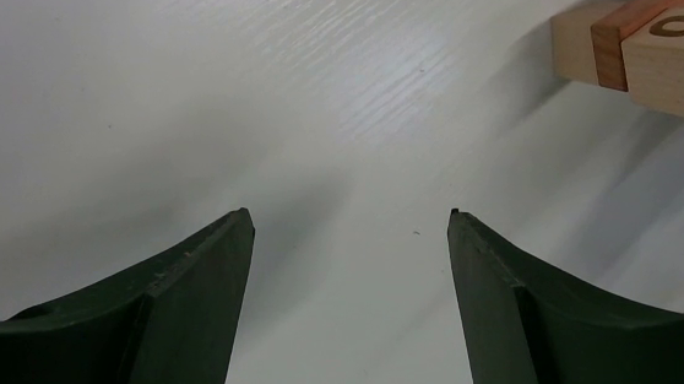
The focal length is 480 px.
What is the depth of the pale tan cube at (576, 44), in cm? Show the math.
Actual size ≈ 3.3 cm
Edges: (566, 77), (588, 7)
Size in pixels = √((588 − 566)² + (77 − 7)²) = 73 px
Distance = focal length × actual size ÷ size in pixels = 480 × 3.3 ÷ 73 = 21.7 cm
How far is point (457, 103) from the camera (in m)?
0.22
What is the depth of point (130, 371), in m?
0.07
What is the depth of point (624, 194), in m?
0.30
